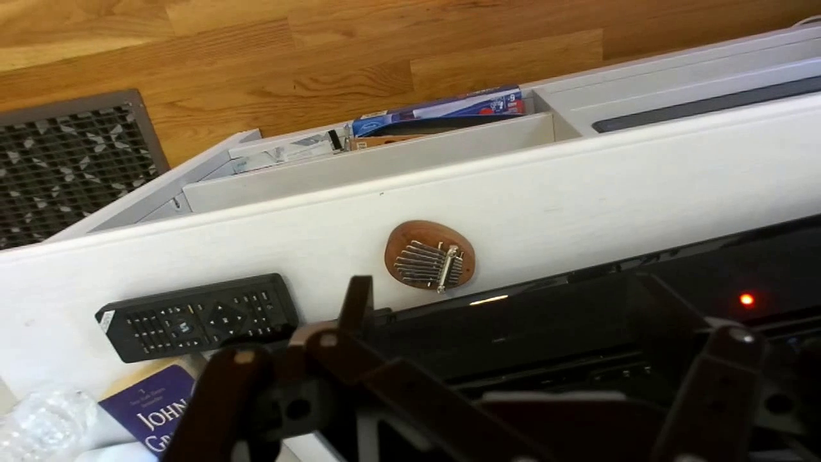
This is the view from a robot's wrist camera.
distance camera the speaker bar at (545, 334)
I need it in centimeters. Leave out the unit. 31.8
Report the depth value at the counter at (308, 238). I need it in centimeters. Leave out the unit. 37.4
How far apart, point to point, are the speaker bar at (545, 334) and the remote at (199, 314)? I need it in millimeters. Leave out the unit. 271
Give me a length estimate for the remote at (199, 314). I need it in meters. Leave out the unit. 0.160
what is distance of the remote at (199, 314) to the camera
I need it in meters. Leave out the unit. 0.383
